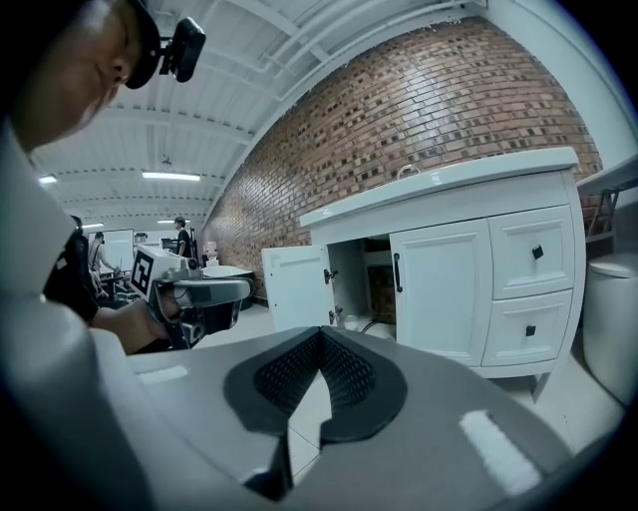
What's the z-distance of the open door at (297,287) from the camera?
Maybe 508 mm.
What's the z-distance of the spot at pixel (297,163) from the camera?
Maybe 1356 mm.
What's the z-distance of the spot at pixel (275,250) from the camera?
Maybe 461 mm.
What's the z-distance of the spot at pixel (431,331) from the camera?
Maybe 378 mm.
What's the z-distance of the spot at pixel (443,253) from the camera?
Maybe 357 mm.
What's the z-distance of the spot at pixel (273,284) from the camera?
Maybe 444 mm.
